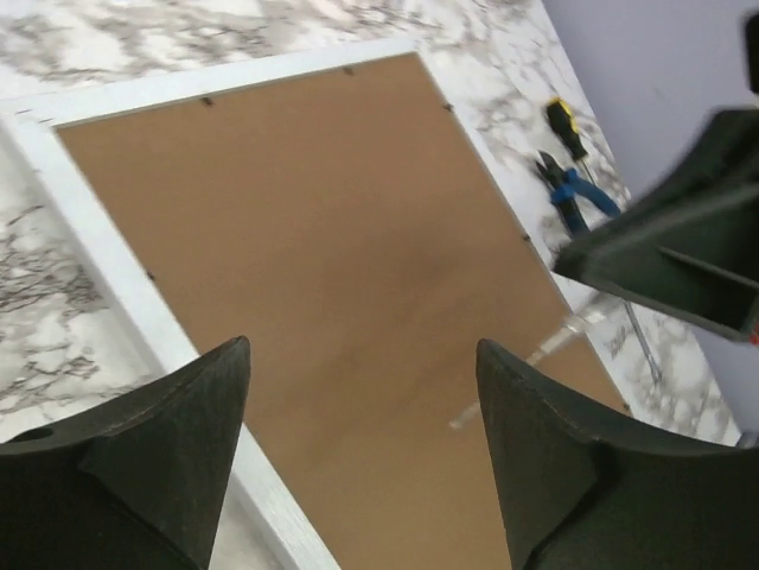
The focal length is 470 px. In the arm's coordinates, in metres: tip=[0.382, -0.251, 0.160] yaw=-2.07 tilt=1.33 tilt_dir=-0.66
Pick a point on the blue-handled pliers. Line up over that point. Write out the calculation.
Blue-handled pliers: at (565, 183)
Where the gripper would land: (237, 405)
Gap right in the image ~ 0.333 m
Gap up in the image ~ 0.276 m
Image right, in the arm's axes = (cos(yaw), sin(yaw)) = (cos(-2.07), sin(-2.07)) = (-0.479, -0.878)
Image up, in the arm's axes = (-sin(yaw), cos(yaw)) = (0.878, -0.479)
Move = gap right * image right + gap up * image up = 0.333 * (-0.479, -0.878) + 0.276 * (0.878, -0.479) = (0.083, -0.425) m
Target = tip + move = (0.382, -0.251) + (0.083, -0.425) = (0.465, -0.676) m
Length of the move = sqrt(0.083**2 + (-0.425)**2) = 0.433 m
Already lined up (within 0.02 m)? 0.433 >= 0.02, so no
